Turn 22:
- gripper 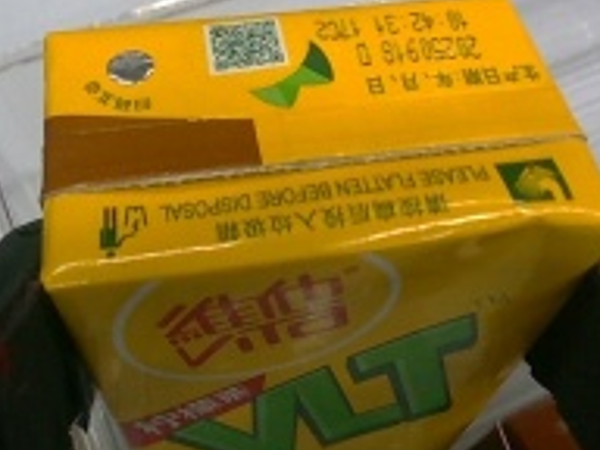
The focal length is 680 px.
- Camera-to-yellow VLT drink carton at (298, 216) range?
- Close to 7.0 cm.
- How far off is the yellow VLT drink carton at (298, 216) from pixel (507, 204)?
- The distance is about 2.2 cm.
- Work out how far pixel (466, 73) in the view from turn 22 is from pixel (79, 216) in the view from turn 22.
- About 4.7 cm.
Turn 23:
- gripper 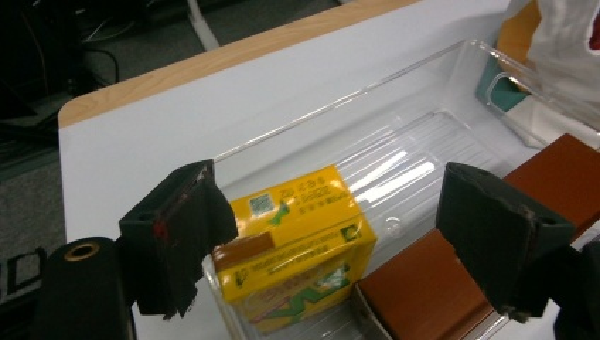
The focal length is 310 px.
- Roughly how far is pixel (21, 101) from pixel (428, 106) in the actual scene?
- About 137.9 cm, straight-line.
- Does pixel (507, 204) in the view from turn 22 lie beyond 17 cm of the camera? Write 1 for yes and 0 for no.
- 0
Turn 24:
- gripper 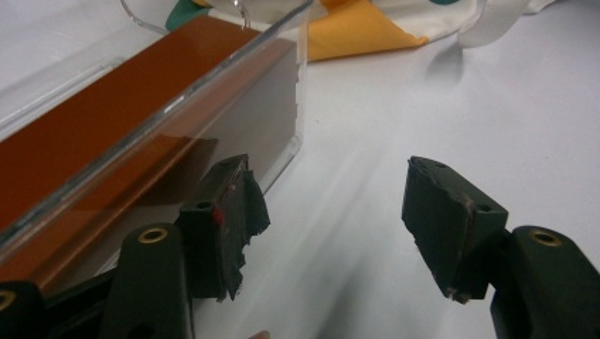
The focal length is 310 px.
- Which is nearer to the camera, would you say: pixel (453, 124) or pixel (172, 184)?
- Pixel (172, 184) is closer.
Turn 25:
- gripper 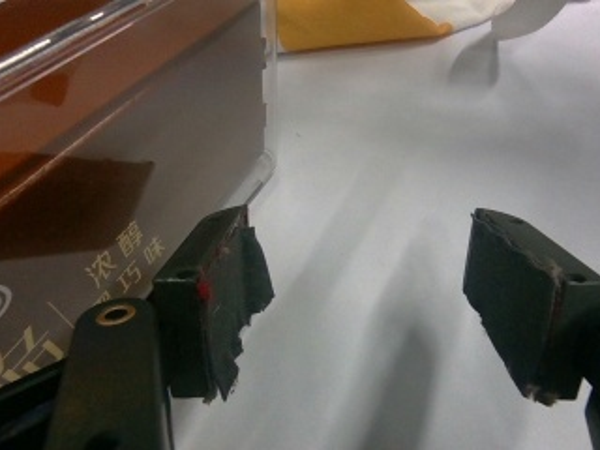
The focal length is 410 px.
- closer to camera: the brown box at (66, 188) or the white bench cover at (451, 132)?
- The brown box is the nearer one.
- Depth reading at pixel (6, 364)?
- Close to 7.5 cm.
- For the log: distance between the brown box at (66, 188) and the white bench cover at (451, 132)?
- About 14.8 cm, straight-line.
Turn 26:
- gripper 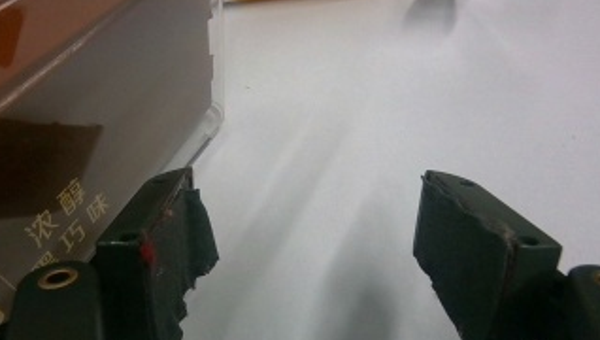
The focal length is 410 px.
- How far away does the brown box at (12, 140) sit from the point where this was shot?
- 6.7 cm.
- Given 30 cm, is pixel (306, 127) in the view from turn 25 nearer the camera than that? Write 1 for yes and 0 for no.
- 1
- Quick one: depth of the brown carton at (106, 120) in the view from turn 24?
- Depth: 9.3 cm.
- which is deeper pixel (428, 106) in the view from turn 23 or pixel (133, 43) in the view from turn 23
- Pixel (133, 43) in the view from turn 23 is further away.
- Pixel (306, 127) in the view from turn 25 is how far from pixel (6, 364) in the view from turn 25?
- Around 12.6 cm.
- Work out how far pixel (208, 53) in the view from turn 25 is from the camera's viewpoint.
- Roughly 9.6 cm from the viewpoint.
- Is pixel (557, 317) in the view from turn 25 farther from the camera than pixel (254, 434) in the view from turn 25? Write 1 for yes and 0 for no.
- 0
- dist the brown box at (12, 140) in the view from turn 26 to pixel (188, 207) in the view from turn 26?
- Approximately 3.4 cm.
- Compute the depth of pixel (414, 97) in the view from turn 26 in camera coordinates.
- 17.0 cm.
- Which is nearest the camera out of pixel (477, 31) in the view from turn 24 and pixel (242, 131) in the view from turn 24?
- Pixel (242, 131) in the view from turn 24, it seems.
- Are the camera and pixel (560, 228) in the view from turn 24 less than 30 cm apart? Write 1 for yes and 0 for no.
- 1
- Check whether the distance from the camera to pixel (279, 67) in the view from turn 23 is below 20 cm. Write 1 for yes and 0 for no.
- 0
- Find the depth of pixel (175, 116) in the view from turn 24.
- About 7.9 cm from the camera.
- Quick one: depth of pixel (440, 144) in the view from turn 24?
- I'd estimate 17.2 cm.
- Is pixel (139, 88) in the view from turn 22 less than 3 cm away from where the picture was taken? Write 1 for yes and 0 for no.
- 0
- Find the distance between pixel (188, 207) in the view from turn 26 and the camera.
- Depth: 8.5 cm.
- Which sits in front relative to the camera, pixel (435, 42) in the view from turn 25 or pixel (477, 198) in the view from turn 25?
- Pretty sure it's pixel (477, 198) in the view from turn 25.
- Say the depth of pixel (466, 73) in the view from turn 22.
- I'd estimate 8.1 cm.
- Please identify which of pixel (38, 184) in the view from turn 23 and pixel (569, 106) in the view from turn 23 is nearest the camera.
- Pixel (569, 106) in the view from turn 23 is closer to the camera.
